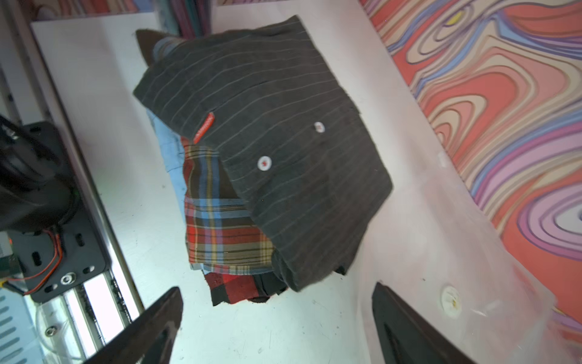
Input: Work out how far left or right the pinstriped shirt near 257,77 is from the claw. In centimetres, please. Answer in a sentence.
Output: Measured sideways from the fingers, the position of the pinstriped shirt near 257,77 is 2.6 cm left.
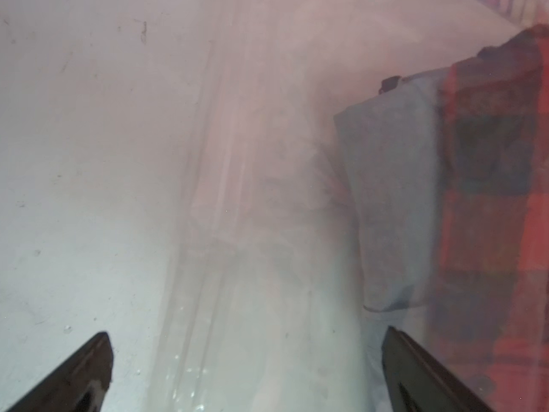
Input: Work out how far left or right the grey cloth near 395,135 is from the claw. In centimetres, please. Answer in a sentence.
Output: Measured sideways from the fingers, the position of the grey cloth near 395,135 is 8.3 cm right.
